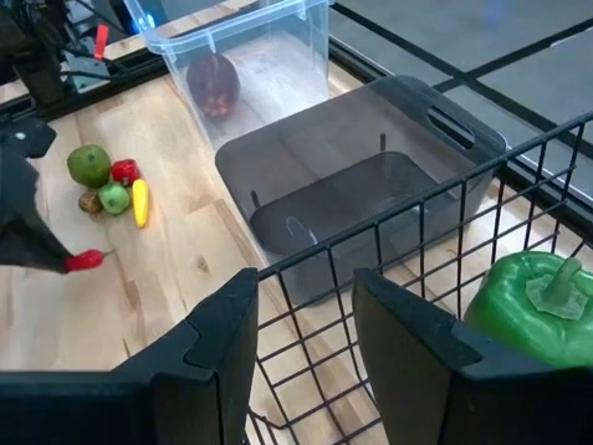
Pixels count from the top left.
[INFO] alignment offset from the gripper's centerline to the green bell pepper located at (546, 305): Right: 13.3 centimeters, down: 6.1 centimeters
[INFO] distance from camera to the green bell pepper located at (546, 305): 21.4 centimeters
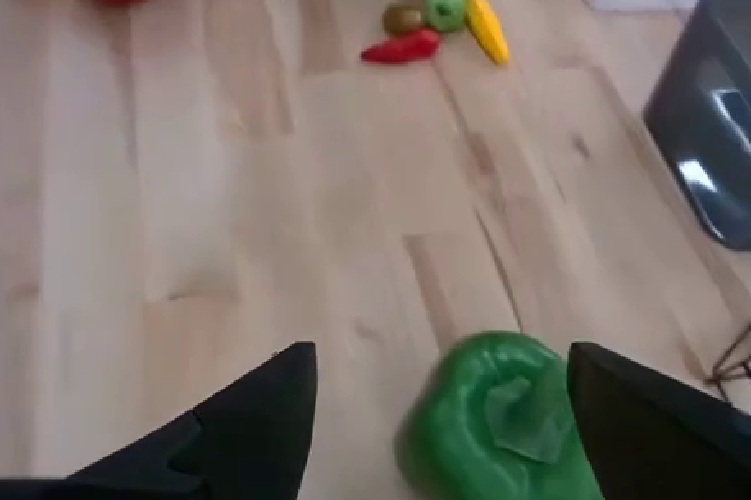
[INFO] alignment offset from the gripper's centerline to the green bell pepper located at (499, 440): Right: 1.9 centimeters, down: 5.2 centimeters
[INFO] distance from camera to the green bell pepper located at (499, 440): 17.0 centimeters
